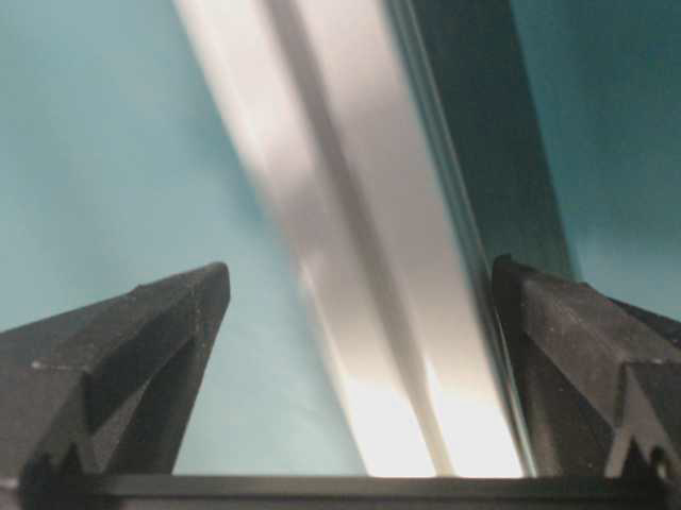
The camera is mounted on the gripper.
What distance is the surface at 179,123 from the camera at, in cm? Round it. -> 18 centimeters
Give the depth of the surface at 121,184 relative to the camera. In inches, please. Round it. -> 7 inches
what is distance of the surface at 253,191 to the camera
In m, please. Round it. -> 0.18 meters
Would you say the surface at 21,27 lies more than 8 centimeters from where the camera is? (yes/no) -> yes
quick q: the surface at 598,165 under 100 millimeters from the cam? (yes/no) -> no
